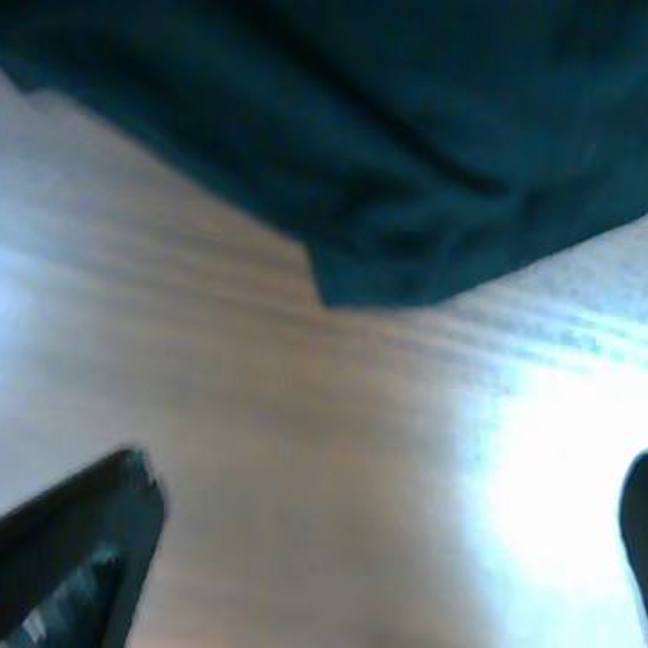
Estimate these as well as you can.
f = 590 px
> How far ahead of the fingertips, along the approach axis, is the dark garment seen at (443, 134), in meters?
0.133
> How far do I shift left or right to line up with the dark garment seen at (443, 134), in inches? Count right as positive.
0.7
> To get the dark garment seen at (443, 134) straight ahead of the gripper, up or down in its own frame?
up
